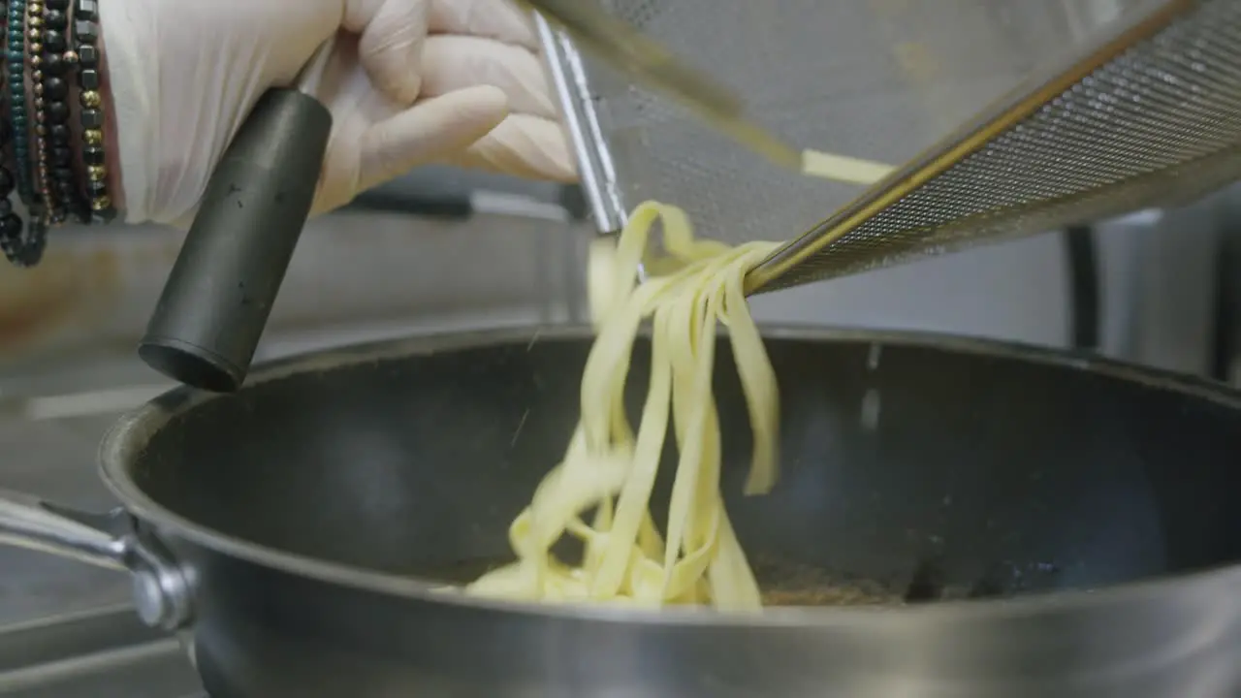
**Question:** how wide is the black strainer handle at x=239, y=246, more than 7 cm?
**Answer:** no

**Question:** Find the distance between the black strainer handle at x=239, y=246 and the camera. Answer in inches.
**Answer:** 22.8 in

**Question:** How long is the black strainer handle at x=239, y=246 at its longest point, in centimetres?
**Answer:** 11.0 cm

